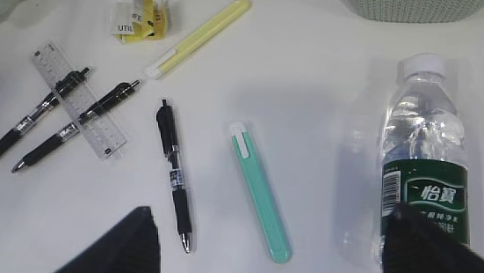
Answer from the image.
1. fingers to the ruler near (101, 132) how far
34.5 centimeters
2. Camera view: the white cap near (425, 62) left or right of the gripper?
right
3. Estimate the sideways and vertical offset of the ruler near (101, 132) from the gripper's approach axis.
left: 15.8 centimeters; down: 10.6 centimeters
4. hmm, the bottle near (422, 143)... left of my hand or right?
right
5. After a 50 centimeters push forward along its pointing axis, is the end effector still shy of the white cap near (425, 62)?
no
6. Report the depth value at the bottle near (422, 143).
31.3 centimeters
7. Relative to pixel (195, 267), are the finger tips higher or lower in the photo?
higher
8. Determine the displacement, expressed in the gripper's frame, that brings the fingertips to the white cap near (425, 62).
right: 13.1 centimeters; down: 2.3 centimeters; forward: 23.4 centimeters
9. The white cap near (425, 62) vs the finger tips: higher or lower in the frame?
higher
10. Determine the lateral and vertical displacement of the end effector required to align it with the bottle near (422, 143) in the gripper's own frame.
right: 11.4 centimeters; down: 6.7 centimeters
